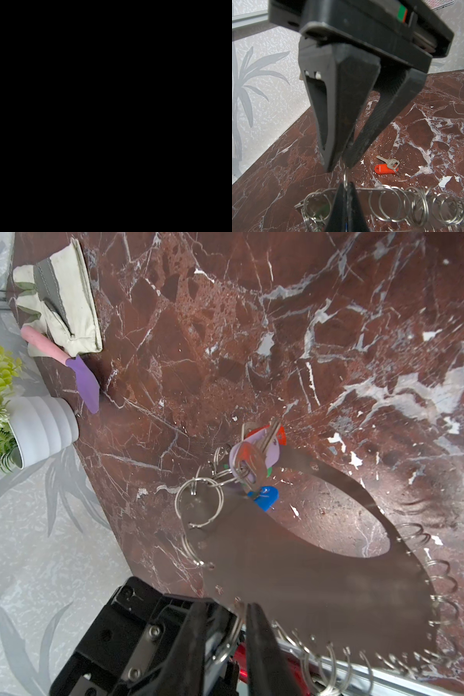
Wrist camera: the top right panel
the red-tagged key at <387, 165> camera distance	27.8 cm
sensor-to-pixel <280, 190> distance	33.3 cm
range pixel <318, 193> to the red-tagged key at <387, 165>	20.7 cm
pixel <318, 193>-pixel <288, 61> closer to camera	pixel <318, 193>
